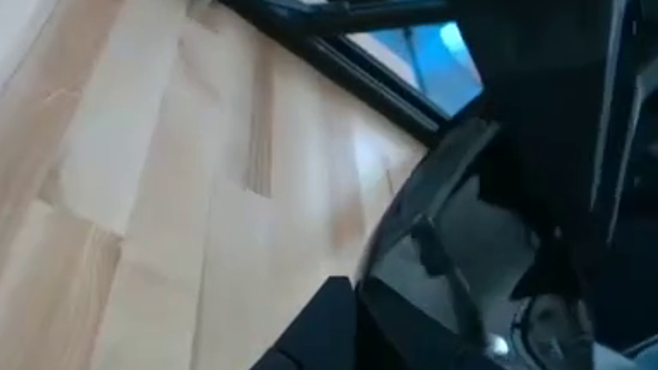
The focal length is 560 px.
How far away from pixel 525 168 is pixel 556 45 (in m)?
0.029

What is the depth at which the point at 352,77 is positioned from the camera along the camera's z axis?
56.1cm

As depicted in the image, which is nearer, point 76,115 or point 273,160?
point 76,115

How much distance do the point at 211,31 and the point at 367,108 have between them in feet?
0.620

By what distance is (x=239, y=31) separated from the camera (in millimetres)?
486

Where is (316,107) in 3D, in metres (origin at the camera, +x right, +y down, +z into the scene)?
(-0.012, -0.069, 0.498)

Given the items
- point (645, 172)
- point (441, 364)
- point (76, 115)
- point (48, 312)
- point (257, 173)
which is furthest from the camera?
point (645, 172)

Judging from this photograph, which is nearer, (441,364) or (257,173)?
(441,364)

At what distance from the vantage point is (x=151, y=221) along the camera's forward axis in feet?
0.932

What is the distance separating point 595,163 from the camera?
0.136m

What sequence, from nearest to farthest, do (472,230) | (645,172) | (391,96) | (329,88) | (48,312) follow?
1. (472,230)
2. (48,312)
3. (329,88)
4. (391,96)
5. (645,172)

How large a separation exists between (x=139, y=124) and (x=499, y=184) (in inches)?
9.66

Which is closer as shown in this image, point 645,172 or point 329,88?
point 329,88

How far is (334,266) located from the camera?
0.369 metres

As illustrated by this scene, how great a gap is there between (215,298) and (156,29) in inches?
8.58

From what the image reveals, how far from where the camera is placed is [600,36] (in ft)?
0.412

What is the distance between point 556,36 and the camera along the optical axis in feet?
0.420

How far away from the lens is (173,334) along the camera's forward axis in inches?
9.90

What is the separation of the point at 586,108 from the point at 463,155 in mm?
31

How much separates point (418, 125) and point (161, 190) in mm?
364

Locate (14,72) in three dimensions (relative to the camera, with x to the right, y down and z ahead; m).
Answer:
(-0.164, -0.059, 0.284)

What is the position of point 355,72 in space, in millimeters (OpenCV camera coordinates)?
(26, -112, 562)

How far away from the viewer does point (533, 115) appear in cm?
13.3
